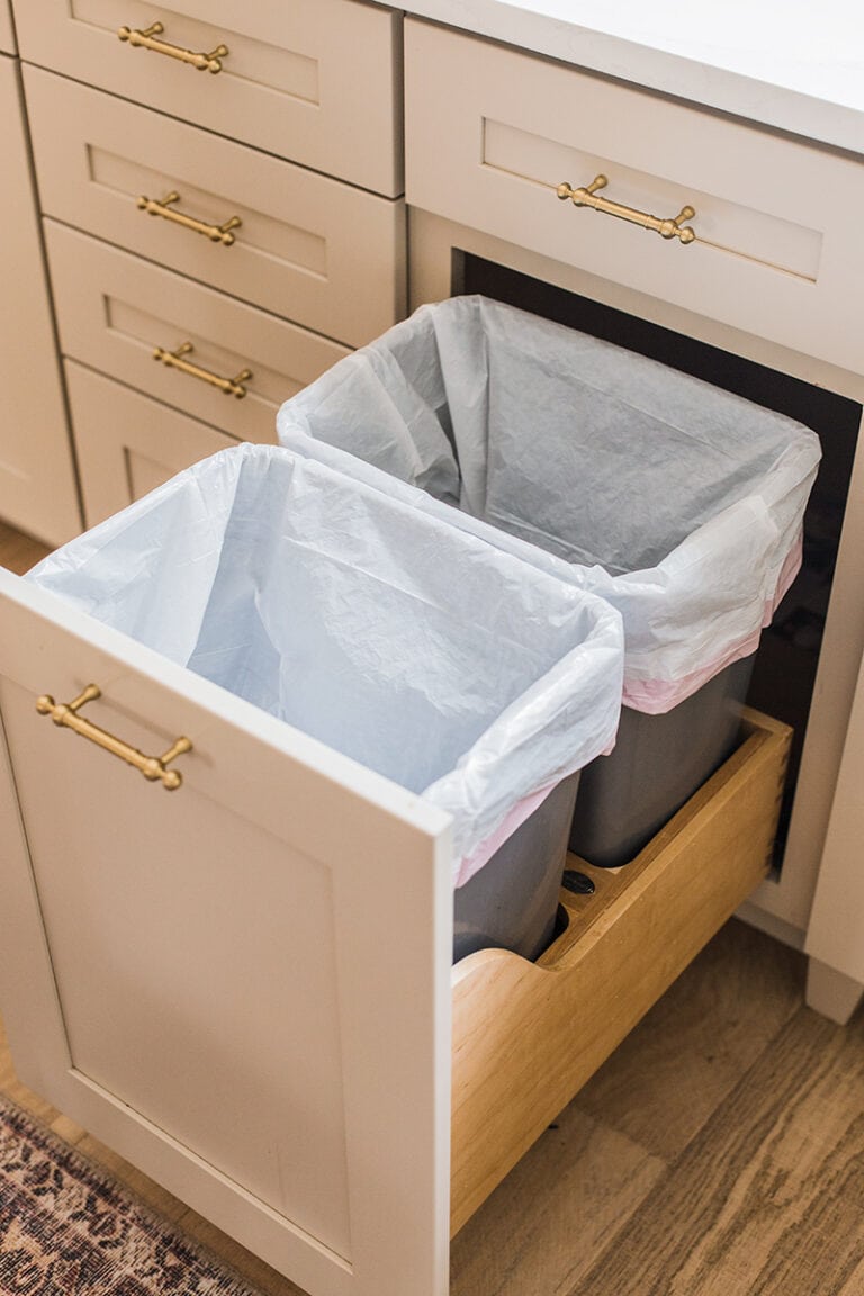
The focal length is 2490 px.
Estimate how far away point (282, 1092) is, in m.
1.508
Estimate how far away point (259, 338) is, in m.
1.889
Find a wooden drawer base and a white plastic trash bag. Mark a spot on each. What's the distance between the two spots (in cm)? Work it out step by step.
Wooden drawer base: pixel (602, 964), depth ≈ 162.6 cm
White plastic trash bag: pixel (365, 626), depth ≈ 160.7 cm
Offset in the image plane ≈ 27.0 cm
Depth offset = 162.6 − 160.7 = 1.9 cm
Straight-line distance = √(offset in the image plane² + depth offset²) = √(27.0² + 1.9²) = 27.1 cm
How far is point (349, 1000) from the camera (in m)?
1.405
